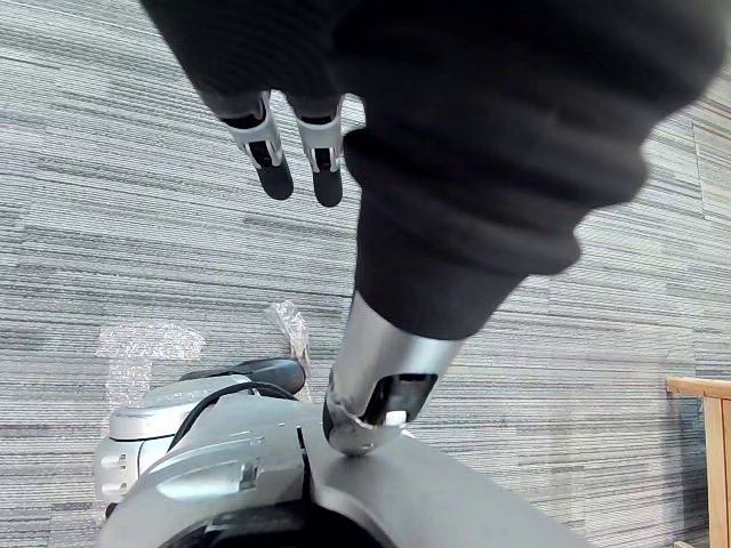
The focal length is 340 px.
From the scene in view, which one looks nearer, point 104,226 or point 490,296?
point 490,296

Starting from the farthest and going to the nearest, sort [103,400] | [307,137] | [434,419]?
[434,419] → [103,400] → [307,137]

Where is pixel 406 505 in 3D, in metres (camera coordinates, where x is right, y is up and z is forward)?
(0.008, -0.056, 0.089)

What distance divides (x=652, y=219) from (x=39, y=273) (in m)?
1.292

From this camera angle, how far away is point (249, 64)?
6.5 centimetres

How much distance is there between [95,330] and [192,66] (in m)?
0.596

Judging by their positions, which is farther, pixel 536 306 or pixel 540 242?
pixel 536 306

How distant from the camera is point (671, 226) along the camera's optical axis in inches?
36.00

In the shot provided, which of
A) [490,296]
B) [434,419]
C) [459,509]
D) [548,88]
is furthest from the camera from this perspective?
[434,419]

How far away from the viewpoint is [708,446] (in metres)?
0.827

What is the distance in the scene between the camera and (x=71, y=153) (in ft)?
1.740

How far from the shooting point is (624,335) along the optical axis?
32.74 inches

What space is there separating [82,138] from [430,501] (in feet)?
2.314

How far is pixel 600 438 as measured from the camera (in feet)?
2.574

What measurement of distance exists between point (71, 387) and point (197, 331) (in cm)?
18.2

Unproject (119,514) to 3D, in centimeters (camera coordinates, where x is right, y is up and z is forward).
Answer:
(-9.3, -8.4, 12.7)

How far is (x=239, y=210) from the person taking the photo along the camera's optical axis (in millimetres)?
593

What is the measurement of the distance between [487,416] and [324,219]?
0.515 metres

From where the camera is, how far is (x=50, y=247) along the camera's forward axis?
0.513 metres

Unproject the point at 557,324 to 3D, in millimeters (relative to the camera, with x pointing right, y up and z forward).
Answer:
(420, -89, 783)

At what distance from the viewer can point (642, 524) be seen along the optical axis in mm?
790

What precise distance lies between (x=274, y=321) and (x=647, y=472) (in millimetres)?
926
